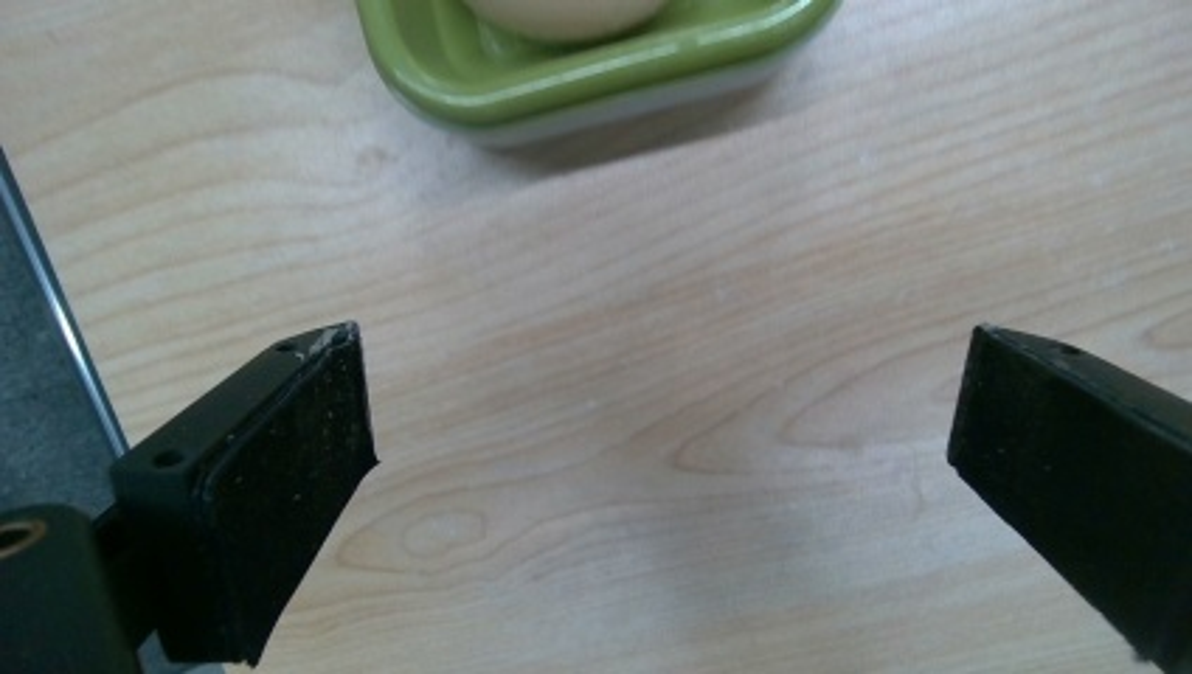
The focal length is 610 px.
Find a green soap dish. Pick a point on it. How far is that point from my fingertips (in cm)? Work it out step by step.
Where the fingertips would meet: pixel (648, 377), depth ~ 11.4 cm
Green soap dish: pixel (510, 91), depth ~ 11.4 cm
Ahead = object depth - fingertip depth = 11.4 - 11.4 = 0.0 cm
Right of the fingertips ~ -2.6 cm
Down from the fingertips ~ -5.4 cm
Total distance = sqrt(ahead**2 + right**2 + down**2) = sqrt(0.0**2 + (-2.6)**2 + (-5.4)**2) = 6.0 cm
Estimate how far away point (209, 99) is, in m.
0.153
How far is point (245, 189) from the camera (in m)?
0.156
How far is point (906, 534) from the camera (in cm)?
15.7
